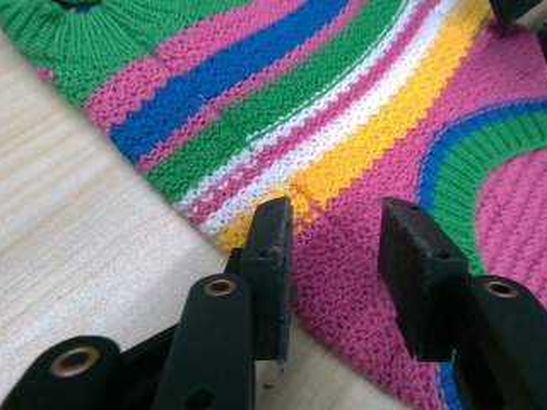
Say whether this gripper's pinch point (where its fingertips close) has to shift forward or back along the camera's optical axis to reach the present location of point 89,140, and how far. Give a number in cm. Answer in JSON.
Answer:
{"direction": "forward", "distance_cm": 1.8}

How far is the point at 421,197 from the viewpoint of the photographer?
111 mm

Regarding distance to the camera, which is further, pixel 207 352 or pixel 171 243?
pixel 171 243

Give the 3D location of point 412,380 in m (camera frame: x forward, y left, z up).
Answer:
(0.088, -0.034, -0.043)

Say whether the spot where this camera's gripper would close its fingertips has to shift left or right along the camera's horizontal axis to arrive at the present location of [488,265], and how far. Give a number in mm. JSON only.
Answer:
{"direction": "right", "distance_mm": 45}

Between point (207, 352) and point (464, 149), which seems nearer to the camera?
point (207, 352)

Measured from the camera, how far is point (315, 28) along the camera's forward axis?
144 mm

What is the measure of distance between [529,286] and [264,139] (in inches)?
3.60

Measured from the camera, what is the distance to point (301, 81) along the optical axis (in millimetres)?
129

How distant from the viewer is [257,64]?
5.00 inches

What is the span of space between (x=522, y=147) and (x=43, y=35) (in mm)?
169

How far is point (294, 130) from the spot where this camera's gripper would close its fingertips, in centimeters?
3.4

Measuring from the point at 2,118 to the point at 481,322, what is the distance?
152mm

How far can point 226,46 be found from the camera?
0.417 ft

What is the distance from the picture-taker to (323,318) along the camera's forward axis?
3.64 inches

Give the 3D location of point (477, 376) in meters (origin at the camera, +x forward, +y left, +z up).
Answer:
(0.062, -0.036, -0.030)

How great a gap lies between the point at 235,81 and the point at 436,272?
8.6cm

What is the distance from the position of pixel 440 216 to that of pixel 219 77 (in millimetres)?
82

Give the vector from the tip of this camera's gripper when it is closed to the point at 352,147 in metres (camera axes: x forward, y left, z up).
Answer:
(0.005, -0.006, 0.026)

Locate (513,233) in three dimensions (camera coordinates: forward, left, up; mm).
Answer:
(113, -78, -9)

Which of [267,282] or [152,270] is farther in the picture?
[152,270]

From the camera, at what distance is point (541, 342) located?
52 millimetres

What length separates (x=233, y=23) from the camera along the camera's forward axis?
0.135 m

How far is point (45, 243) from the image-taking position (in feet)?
0.382

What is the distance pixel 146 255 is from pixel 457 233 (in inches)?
3.71
